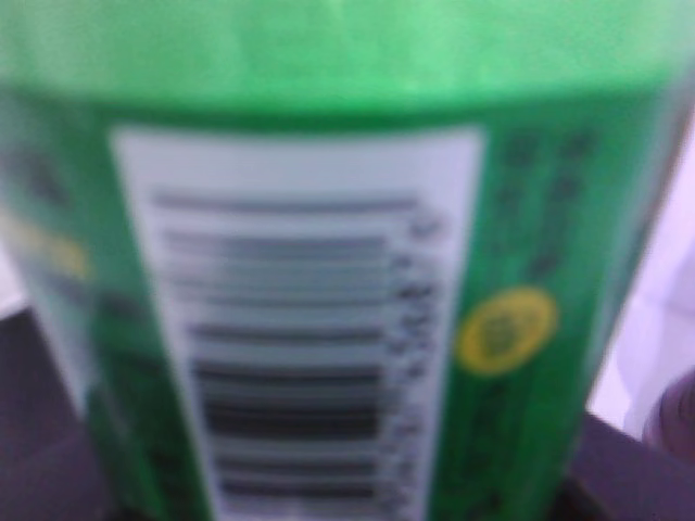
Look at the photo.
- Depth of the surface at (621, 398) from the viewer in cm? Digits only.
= 26.7
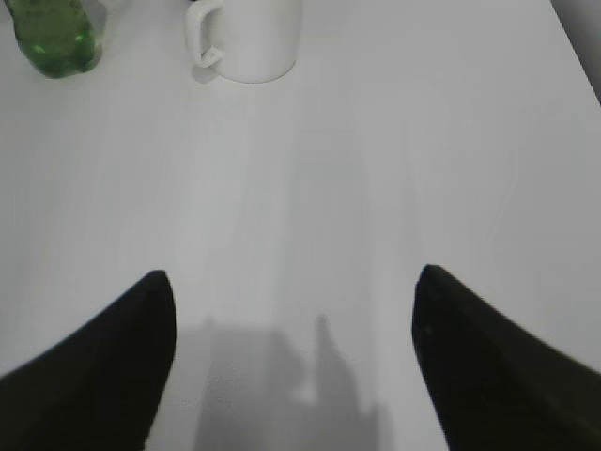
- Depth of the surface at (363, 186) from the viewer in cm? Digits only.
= 34.4
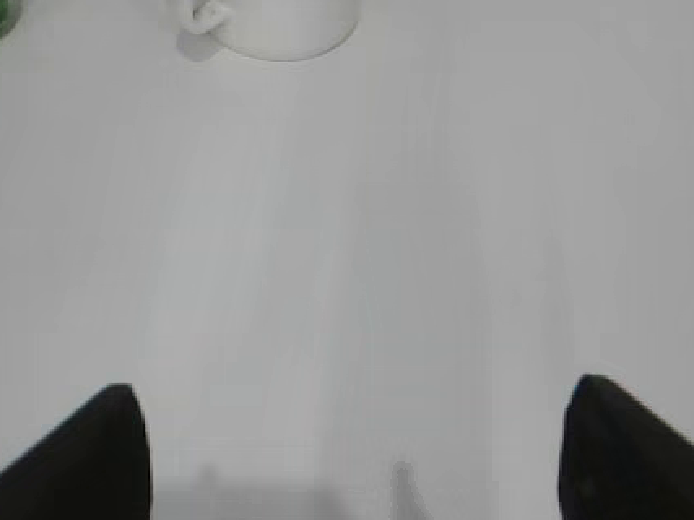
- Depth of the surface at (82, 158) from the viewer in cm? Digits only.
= 35.9
